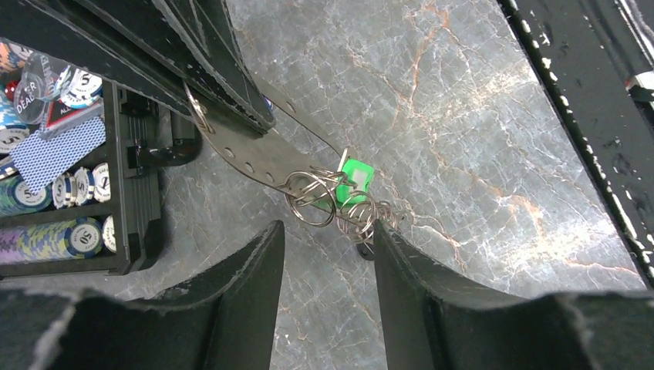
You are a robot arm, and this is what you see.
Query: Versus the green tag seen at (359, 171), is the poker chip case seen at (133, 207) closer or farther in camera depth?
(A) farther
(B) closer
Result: A
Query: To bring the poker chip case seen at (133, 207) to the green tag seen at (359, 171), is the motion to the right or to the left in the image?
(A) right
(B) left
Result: A
